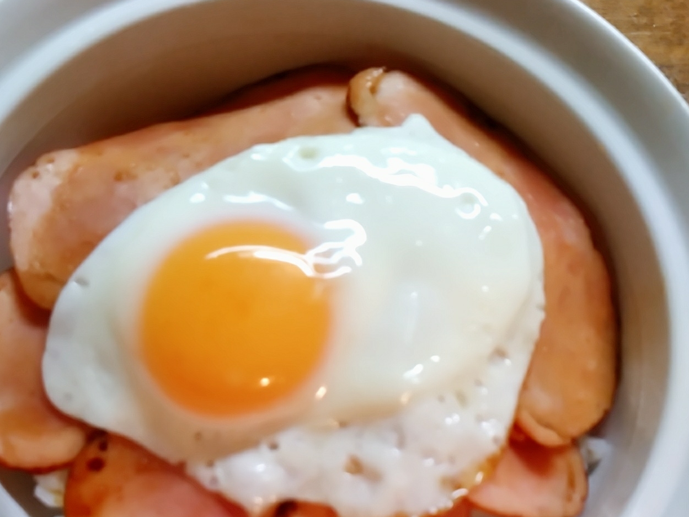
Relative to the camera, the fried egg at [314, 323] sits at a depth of 8.7 inches.
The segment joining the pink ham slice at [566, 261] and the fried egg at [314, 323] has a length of 2.3 inches.
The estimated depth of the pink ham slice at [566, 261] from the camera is 9.5 inches.
